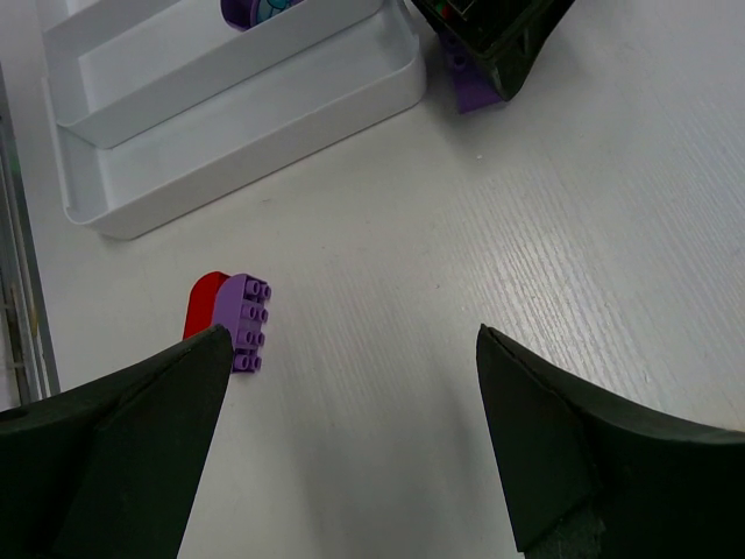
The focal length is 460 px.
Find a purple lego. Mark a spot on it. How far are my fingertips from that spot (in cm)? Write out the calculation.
Where the fingertips would meet: at (353, 337), depth ≈ 14.9 cm
Purple lego: at (241, 299), depth ≈ 28.8 cm
Ahead = object depth - fingertip depth = 28.8 - 14.9 = 13.9 cm
Right of the fingertips ≈ -7.7 cm
Down from the fingertips ≈ -0.8 cm
Total distance = √(ahead² + right² + down²) = √(13.9² + (-7.7)² + (-0.8)²) = 15.9 cm
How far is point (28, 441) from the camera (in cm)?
6.3
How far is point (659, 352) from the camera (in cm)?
25.6
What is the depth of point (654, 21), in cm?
28.7
